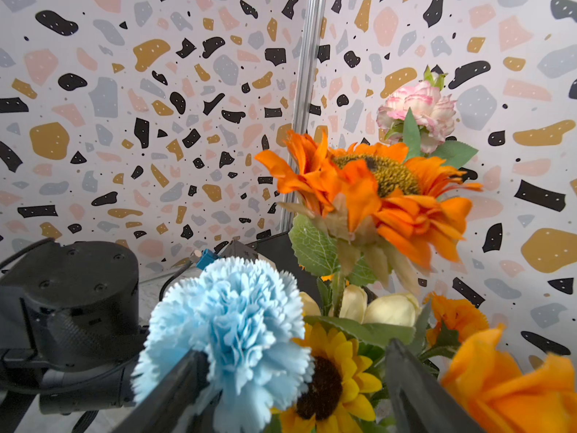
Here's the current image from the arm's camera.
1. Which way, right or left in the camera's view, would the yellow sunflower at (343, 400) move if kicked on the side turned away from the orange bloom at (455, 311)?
right
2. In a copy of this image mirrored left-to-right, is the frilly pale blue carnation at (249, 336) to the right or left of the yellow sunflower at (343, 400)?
right
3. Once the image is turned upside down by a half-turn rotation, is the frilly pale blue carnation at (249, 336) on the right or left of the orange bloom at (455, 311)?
right
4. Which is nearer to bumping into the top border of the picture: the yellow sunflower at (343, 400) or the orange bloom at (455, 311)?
the orange bloom
